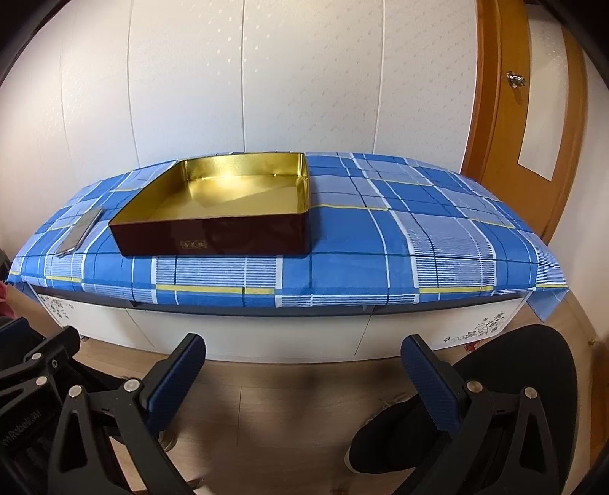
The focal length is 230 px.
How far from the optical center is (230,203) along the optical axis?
1.274 feet

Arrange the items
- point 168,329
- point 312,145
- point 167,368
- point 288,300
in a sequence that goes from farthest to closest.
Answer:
1. point 312,145
2. point 168,329
3. point 288,300
4. point 167,368

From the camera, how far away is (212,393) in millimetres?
506

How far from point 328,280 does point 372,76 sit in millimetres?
627

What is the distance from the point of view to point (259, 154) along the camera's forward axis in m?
0.441

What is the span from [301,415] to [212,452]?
241mm

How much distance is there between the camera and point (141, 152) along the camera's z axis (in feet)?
1.983

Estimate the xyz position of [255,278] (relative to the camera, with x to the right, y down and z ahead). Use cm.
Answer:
(-5.2, 1.8, 26.7)

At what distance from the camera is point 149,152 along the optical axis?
609mm

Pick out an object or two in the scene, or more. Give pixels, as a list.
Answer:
- shoe [381,434]
- wooden door [533,125]

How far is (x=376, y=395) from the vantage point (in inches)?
20.02

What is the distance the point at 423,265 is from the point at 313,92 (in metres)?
0.566

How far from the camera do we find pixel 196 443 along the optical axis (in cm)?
39.6

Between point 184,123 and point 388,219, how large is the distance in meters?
0.657

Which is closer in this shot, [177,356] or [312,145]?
[177,356]

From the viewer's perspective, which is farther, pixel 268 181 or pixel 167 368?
pixel 268 181

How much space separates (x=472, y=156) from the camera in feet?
2.061

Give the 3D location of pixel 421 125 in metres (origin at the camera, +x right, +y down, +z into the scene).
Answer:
(0.387, -0.440, 0.583)
